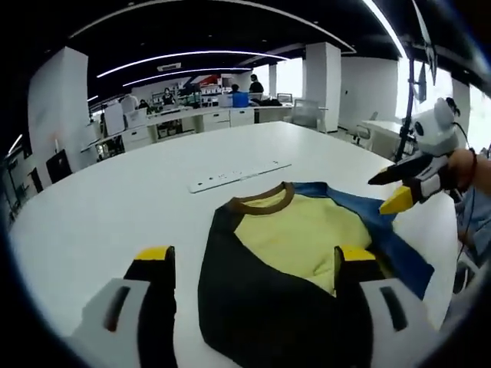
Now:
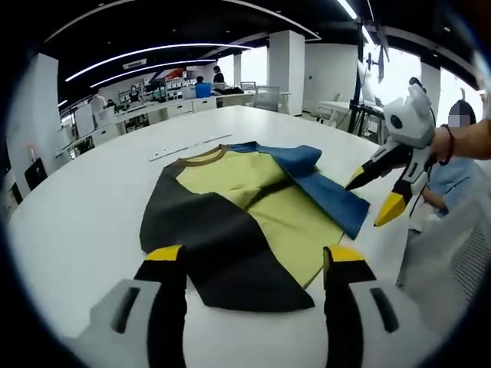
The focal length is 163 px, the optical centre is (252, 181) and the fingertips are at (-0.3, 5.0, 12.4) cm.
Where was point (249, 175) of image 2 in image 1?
[327, 237]
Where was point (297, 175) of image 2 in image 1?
[382, 242]
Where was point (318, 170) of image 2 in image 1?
[392, 227]
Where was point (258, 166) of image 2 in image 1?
[336, 223]
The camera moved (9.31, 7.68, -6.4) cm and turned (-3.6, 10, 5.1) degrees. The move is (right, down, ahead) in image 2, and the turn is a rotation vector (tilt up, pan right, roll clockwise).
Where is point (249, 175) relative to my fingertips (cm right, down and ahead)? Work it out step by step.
Match in image 1: (327, 237)
Lens distortion: too large to triangulate
Depth ≈ 31.1 cm
Right of the camera = (x − centre x) × depth ÷ focal length = (249 − 252) × 31.1 ÷ 163 = -0.6 cm
Down from the camera = (y − centre y) × depth ÷ focal length = (175 − 181) × 31.1 ÷ 163 = -1.1 cm
From the fingertips = (right, down, depth) − fingertips = (-0.6, -1.1, 31.1) − (-0.3, 5.0, 12.4) = (-0.3, -6.1, 18.7) cm
Is that point where the fingertips would close? no
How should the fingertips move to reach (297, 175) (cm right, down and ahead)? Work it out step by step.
Match in image 1: (382, 242)
Lens distortion: too large to triangulate
Depth ≈ 28.1 cm
Right of the camera ≈ 7.9 cm
Down from the camera ≈ -0.9 cm
From the fingertips = (right, down, depth) − fingertips = (7.9, -0.9, 28.1) − (-0.3, 5.0, 12.4) = (8.2, -5.9, 15.7) cm
Is that point where the fingertips would close? no
